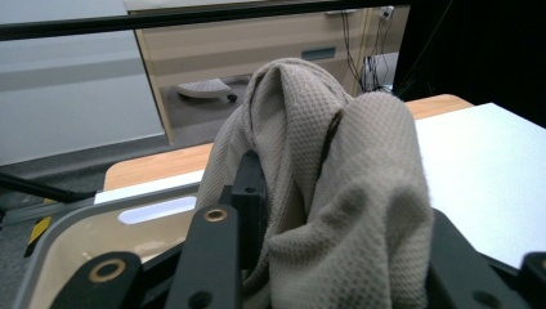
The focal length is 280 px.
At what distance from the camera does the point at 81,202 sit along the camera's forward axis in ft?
4.00

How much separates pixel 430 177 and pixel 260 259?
1.426ft

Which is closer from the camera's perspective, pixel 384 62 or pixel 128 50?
pixel 128 50

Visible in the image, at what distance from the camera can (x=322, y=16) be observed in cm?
147.1

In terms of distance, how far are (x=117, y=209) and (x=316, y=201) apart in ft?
0.89

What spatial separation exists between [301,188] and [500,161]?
20.99 inches

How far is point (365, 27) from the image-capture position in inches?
62.96

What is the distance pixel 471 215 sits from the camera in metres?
0.38

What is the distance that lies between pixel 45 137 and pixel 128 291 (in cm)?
164.4

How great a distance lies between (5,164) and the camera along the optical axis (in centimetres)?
132.6

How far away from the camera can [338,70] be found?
1802 mm

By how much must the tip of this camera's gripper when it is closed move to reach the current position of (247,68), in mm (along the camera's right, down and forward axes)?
(-148, -475, 1408)

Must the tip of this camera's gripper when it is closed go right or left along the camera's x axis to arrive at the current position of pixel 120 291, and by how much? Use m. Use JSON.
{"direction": "left", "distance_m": 0.039}

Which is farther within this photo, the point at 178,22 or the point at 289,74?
the point at 178,22

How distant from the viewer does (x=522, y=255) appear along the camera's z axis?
330mm

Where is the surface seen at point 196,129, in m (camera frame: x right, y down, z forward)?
(-0.463, -0.152, 1.683)

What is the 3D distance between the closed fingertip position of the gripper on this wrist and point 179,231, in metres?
0.26

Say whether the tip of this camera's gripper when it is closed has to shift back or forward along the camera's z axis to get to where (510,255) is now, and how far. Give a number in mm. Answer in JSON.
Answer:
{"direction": "forward", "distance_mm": 217}

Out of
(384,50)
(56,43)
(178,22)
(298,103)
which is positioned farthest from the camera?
(384,50)

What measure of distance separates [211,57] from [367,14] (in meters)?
0.90

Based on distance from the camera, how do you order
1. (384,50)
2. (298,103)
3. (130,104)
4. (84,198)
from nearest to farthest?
(298,103) → (84,198) → (130,104) → (384,50)

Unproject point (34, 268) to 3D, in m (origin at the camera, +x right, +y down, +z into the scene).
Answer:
(-0.194, 0.092, 0.225)

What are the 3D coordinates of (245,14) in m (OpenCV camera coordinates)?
(-0.102, -0.510, 1.015)

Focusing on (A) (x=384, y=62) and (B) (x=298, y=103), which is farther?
(A) (x=384, y=62)

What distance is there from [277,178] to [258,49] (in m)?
1.49

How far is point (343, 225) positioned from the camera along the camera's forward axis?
0.201 ft

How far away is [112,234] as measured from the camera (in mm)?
295
